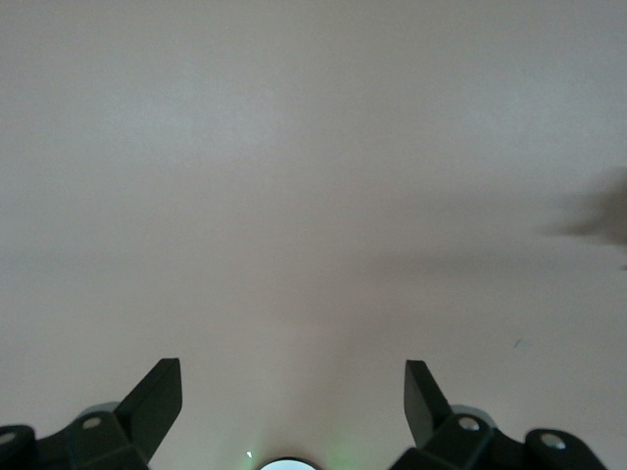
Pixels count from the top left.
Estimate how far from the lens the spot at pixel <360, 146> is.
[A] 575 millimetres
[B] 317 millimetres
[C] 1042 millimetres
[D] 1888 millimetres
[A] 575 millimetres

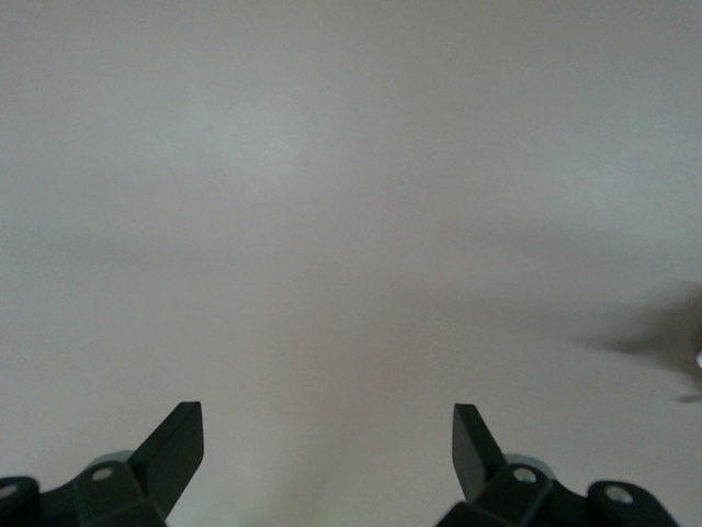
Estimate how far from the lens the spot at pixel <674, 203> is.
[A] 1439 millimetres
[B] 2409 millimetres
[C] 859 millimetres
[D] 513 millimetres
[D] 513 millimetres

